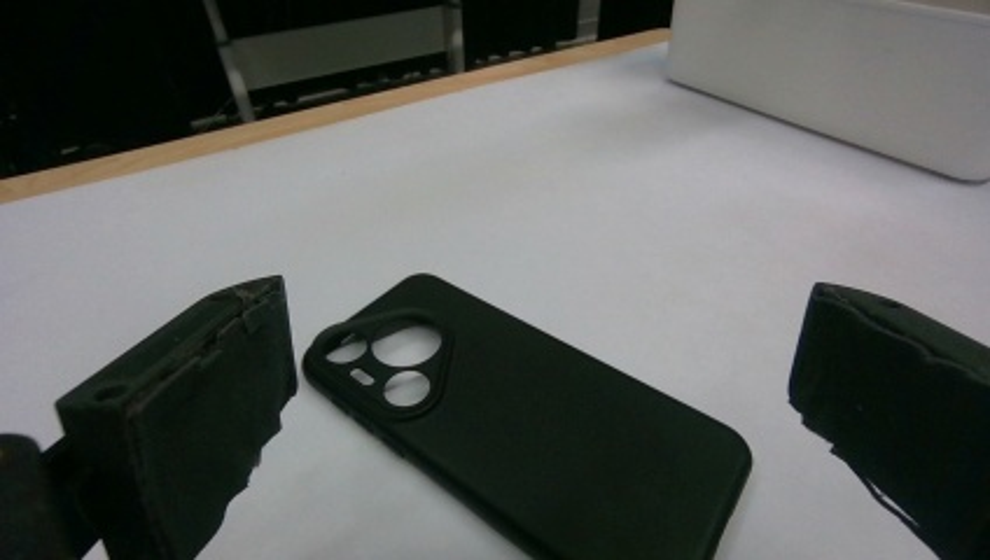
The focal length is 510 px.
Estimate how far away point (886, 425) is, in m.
0.074
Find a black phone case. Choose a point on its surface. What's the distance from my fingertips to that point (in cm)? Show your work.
Where the fingertips would meet: pixel (541, 309), depth: about 11.2 cm
Black phone case: pixel (598, 472), depth: about 16.6 cm
Ahead = object depth - fingertip depth = 16.6 - 11.2 = 5.4 cm
Right of the fingertips: about 2.4 cm
Down from the fingertips: about 5.7 cm
Total distance = sqrt(ahead^2 + right^2 + down^2) = sqrt(5.4^2 + 2.4^2 + 5.7^2) = 8.2 cm
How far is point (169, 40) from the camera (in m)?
1.384
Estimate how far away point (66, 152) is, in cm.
161.0
